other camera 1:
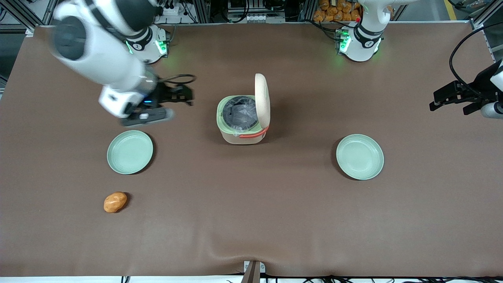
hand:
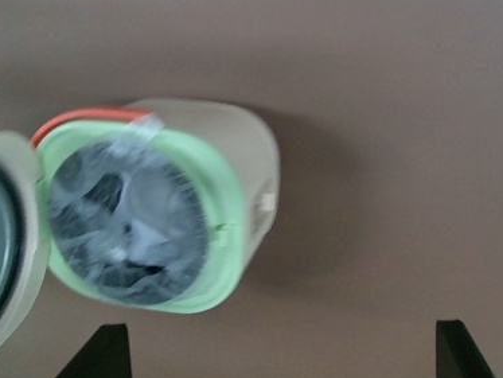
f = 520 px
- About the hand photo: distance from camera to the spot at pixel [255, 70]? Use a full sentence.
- The spot at pixel [255, 70] has a depth from the camera of 53.6 centimetres.
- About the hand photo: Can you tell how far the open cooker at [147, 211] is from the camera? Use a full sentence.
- The distance between the lens and the open cooker at [147, 211] is 41.4 centimetres.
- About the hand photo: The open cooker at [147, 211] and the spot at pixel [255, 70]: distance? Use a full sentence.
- In the real scene, the open cooker at [147, 211] and the spot at pixel [255, 70] are separated by 20.3 centimetres, point to point.
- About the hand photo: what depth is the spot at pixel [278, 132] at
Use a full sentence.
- The spot at pixel [278, 132] appears at a camera distance of 55.2 centimetres.
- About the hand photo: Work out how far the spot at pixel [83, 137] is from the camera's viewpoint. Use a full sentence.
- The depth of the spot at pixel [83, 137] is 42.3 centimetres.
